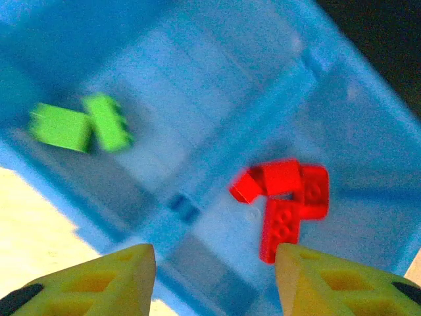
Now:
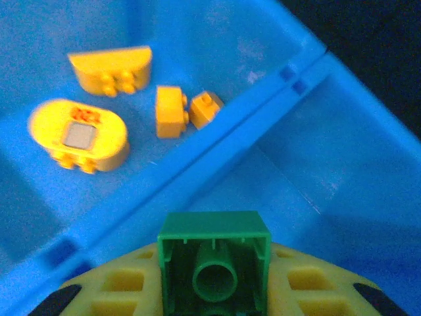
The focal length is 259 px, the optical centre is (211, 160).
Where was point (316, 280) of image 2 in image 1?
on the gripper
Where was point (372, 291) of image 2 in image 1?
on the gripper
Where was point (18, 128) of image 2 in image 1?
out of view
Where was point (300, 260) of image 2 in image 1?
on the gripper
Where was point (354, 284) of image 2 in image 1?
on the gripper
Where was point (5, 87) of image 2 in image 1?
out of view
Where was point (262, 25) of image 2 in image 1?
out of view
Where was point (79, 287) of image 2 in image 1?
on the gripper
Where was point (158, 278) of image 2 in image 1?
on the gripper
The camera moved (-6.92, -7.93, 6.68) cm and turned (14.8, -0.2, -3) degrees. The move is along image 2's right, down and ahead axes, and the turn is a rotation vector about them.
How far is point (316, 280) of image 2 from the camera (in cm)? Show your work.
Same point in image 1: it moves with the camera, so can't triangulate
Estimated depth ≈ 7.0 cm
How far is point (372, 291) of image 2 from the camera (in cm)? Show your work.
Same point in image 1: it moves with the camera, so can't triangulate
Estimated depth ≈ 5.9 cm
